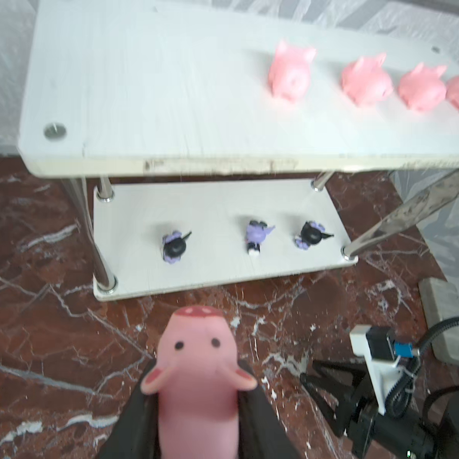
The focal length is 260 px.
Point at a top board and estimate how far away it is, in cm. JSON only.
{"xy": [147, 98], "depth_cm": 18.8}
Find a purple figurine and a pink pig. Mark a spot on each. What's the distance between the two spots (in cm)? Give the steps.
Purple figurine: at (259, 230), depth ≈ 45.6 cm
Pink pig: at (197, 378), depth ≈ 7.5 cm
Offset across the image ≈ 10.8 cm
Depth offset = 45.6 - 7.5 = 38.1 cm
Total distance = sqrt(offset across the image^2 + depth offset^2) = sqrt(10.8^2 + 38.1^2) = 39.6 cm
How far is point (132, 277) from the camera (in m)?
0.411
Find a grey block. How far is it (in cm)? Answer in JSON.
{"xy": [453, 346], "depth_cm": 51.0}
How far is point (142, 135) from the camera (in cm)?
17.0
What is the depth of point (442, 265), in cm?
69.1
